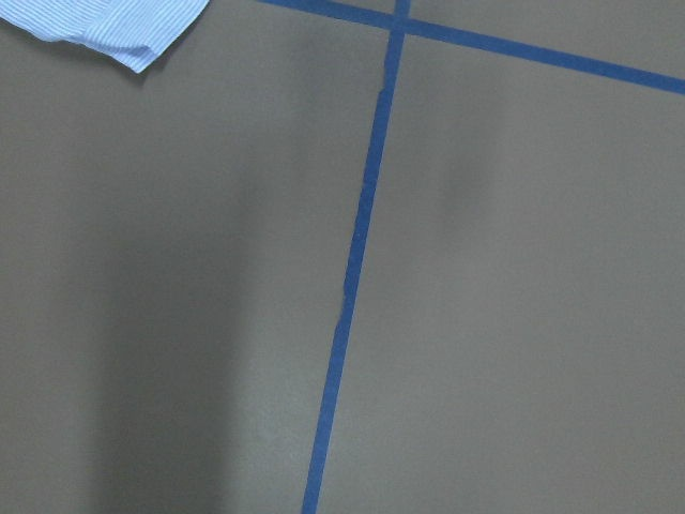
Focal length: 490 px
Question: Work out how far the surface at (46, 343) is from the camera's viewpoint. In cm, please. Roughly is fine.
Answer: 32

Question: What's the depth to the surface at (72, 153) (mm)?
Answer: 321

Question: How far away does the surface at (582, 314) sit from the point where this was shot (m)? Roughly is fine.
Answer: 0.34

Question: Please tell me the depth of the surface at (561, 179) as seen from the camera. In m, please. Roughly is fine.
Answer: 0.34

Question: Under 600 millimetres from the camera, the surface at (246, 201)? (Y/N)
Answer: Y

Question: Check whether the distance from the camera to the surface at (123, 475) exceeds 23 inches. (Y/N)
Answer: N

